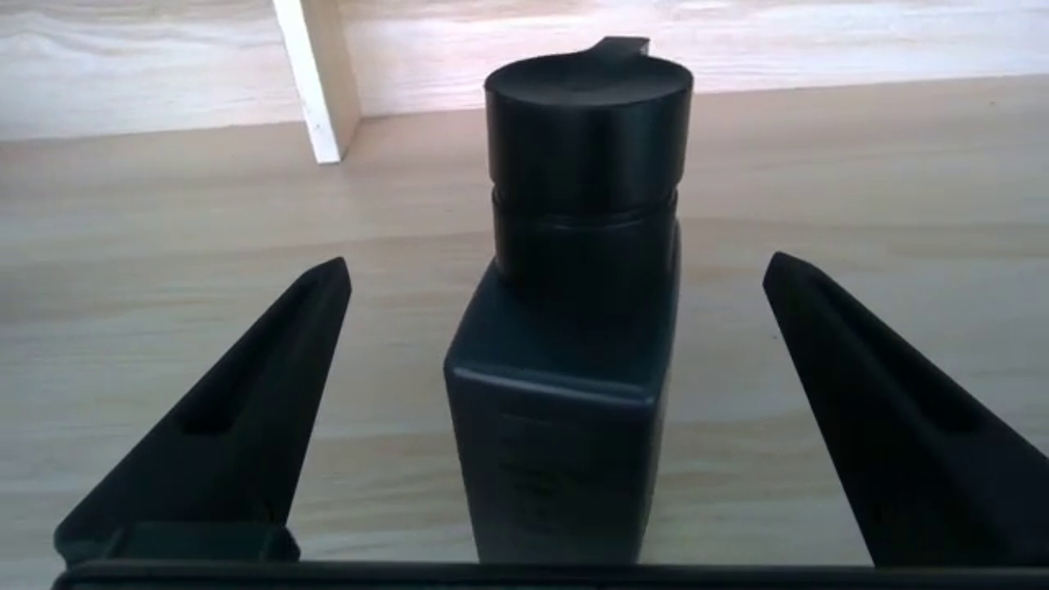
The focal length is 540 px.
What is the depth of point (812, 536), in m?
0.158
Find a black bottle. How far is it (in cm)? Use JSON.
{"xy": [559, 353], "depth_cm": 8.4}
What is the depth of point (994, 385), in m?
0.197
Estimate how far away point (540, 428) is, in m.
0.086
